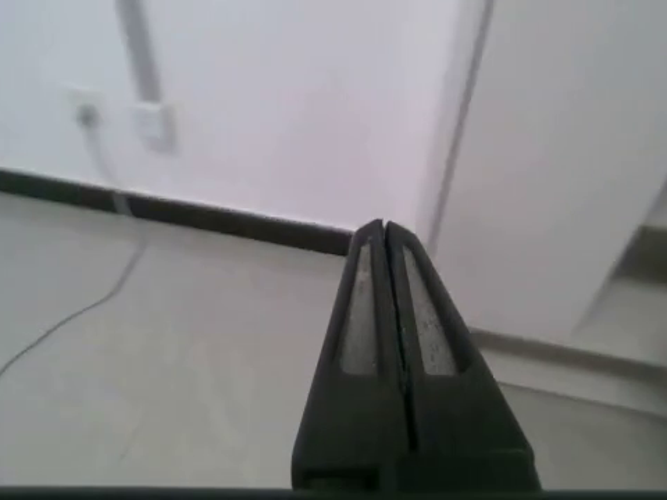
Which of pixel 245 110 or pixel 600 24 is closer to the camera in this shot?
pixel 600 24

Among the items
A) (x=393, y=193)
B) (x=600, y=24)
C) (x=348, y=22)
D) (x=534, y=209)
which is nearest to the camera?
(x=600, y=24)

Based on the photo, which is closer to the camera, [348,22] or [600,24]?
[600,24]

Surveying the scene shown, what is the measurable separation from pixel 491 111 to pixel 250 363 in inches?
20.19

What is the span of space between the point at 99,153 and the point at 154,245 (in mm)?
204

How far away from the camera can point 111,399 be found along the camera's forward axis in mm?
679

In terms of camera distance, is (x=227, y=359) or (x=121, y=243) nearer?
(x=227, y=359)

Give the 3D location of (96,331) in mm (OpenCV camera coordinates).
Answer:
(-394, 135, 764)

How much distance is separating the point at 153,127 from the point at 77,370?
421 millimetres

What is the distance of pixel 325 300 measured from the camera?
81.8cm

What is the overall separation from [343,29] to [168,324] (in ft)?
1.80

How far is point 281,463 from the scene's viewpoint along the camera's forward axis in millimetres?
605

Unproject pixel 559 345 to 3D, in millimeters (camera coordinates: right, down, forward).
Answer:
(320, 135, 635)

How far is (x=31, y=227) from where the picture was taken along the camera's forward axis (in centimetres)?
93.4

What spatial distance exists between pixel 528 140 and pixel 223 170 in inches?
22.39

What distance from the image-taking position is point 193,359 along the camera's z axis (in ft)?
2.40

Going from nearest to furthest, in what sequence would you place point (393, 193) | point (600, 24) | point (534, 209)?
1. point (600, 24)
2. point (534, 209)
3. point (393, 193)

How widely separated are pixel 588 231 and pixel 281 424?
0.48 m

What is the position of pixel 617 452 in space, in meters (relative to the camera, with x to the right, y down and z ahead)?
(0.416, 0.297, 0.649)

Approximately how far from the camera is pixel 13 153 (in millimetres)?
942

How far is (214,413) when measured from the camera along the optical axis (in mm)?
668

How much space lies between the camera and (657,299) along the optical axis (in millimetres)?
680

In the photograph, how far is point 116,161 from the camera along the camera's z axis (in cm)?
89.8
